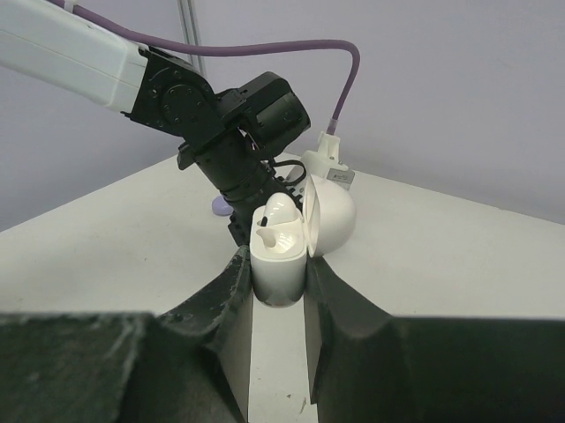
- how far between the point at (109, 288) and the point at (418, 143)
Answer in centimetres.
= 57.2
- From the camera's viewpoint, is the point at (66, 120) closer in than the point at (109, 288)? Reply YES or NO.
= NO
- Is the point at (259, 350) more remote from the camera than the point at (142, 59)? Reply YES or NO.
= YES
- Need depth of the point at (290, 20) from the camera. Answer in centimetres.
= 68.8
